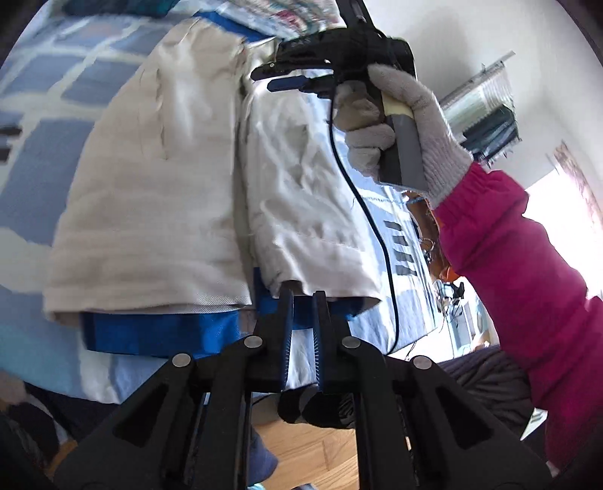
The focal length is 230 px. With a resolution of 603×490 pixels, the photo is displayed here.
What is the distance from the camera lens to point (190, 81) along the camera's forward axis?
0.23 meters

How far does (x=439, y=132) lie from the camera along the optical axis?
15.3 cm

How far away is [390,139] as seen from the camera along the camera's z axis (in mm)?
159

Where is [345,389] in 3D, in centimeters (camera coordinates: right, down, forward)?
(1.4, 5.0, 6.4)

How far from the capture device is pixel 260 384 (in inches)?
2.52

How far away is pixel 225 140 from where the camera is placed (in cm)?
22.2

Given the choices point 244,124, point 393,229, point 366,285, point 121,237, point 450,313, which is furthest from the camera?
point 450,313

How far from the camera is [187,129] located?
19.9 centimetres

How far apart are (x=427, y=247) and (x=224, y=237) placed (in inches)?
55.04

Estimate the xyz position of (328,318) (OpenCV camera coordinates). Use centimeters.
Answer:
(1.1, 3.4, 9.5)

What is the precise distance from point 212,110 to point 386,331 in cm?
36.0

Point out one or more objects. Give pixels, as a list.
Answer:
- blue hem (162, 332)

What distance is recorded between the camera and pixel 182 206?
0.16m

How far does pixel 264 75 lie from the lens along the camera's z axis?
220mm

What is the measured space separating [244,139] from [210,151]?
0.185ft

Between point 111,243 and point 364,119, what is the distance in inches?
8.17

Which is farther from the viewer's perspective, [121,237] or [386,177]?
[386,177]

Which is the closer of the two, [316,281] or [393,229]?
[316,281]
